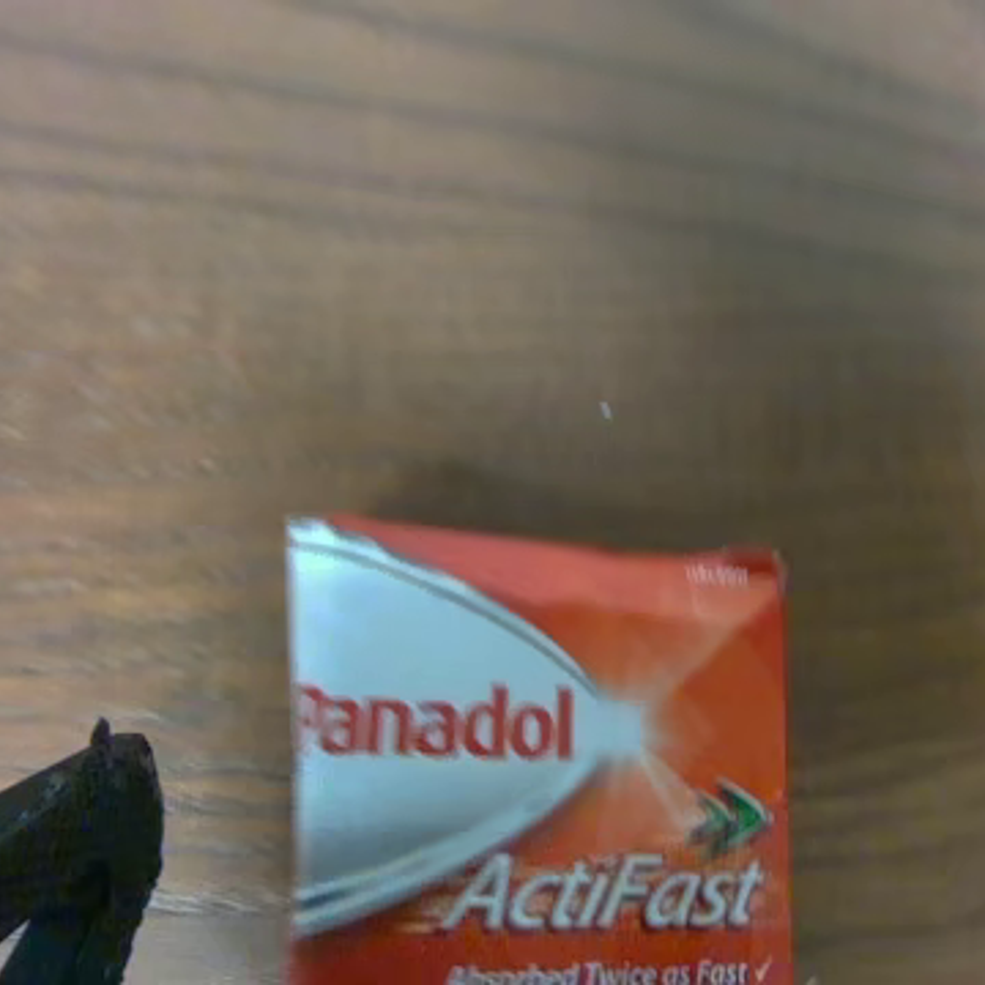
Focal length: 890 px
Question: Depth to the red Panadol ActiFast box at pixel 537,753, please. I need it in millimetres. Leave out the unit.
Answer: 113

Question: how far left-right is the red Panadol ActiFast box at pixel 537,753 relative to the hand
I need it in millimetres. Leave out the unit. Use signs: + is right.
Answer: -6

